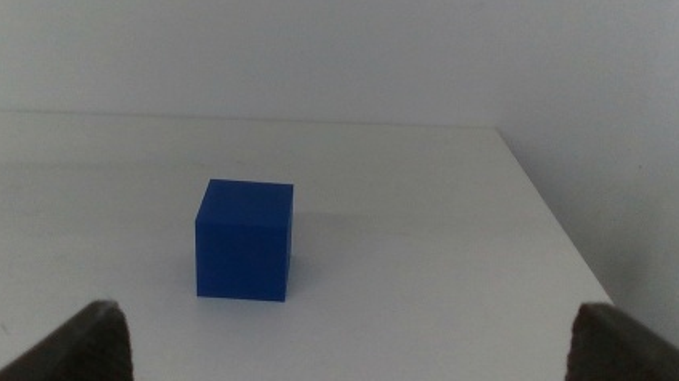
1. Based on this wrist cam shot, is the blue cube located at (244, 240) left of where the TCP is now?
Yes
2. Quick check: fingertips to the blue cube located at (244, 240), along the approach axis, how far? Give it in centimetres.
25.6 centimeters
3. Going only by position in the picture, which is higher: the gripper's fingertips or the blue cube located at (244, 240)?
The blue cube located at (244, 240)
